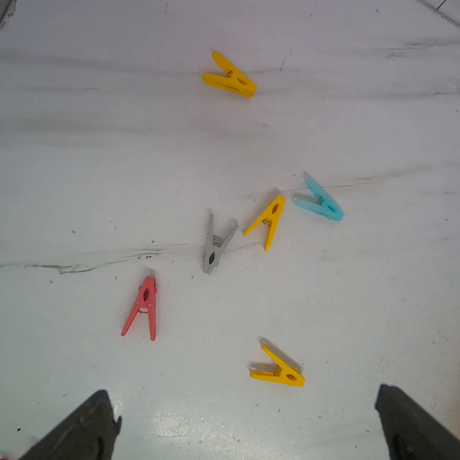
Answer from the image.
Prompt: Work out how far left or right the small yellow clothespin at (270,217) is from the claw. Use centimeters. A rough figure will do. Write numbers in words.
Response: Right: four centimetres

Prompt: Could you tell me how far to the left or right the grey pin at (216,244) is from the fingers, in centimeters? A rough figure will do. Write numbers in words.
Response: Left: two centimetres

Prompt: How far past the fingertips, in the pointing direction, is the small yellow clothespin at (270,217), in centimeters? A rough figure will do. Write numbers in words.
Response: Twenty centimetres

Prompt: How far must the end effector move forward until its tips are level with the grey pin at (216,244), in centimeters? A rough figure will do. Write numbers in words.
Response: Nineteen centimetres

